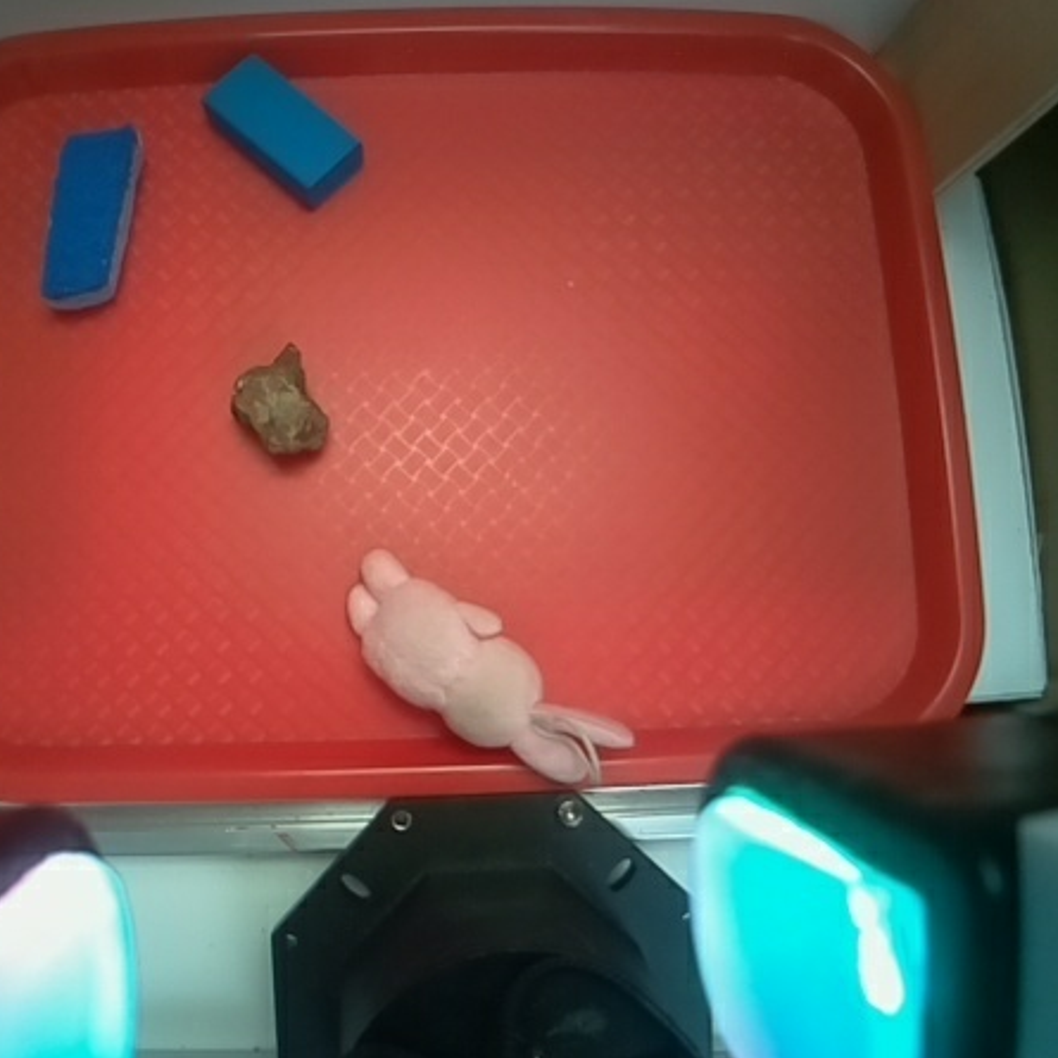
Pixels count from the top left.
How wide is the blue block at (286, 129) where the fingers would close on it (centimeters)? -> 3.4 cm.
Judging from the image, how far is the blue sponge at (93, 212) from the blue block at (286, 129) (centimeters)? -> 8.1 cm.
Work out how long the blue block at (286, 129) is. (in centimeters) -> 6.4 cm.
